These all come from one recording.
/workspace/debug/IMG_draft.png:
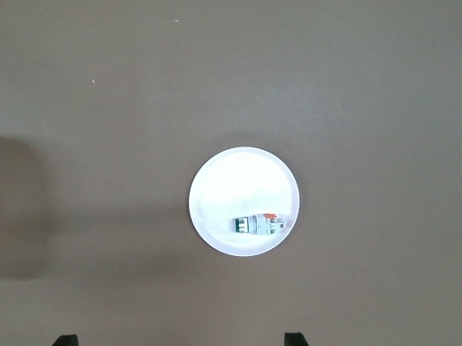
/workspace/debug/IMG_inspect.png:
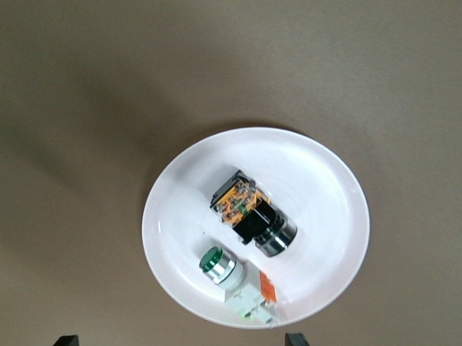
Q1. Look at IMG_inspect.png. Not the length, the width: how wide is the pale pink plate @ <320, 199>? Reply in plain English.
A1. Measured across, the pale pink plate @ <320, 199> comes to 0.185 m.

